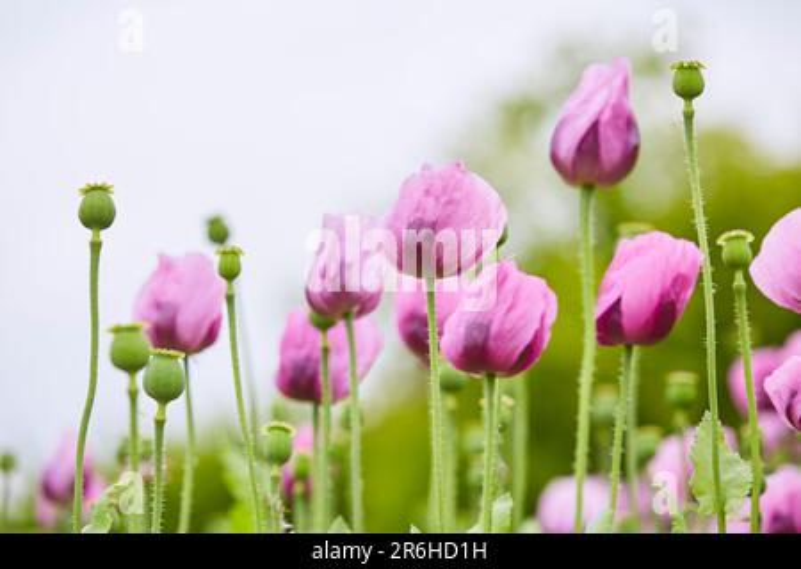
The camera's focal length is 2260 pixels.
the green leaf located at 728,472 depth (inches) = 41.1
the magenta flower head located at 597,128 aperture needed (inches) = 1.5
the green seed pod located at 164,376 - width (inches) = 0.7
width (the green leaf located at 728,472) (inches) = 1.0
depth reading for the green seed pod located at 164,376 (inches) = 41.0
